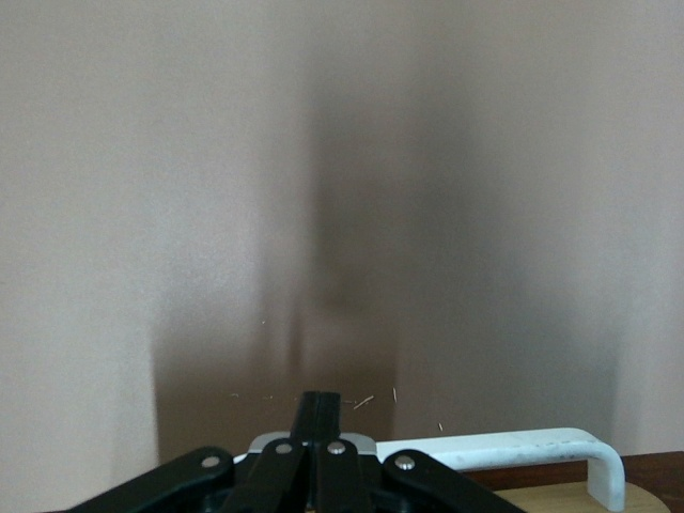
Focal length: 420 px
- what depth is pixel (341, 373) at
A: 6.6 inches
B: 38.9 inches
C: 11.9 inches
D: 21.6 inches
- C
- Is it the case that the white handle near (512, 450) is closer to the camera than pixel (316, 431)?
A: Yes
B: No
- B
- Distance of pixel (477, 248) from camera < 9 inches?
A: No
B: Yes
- A
